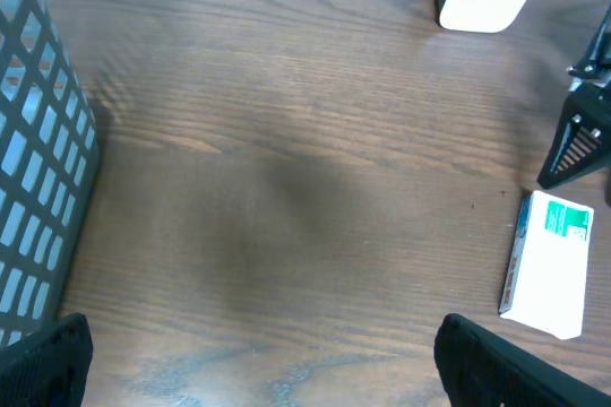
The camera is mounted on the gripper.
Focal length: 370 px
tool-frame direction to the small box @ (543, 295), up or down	Down
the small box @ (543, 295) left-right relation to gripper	Right
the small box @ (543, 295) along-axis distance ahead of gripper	17 cm
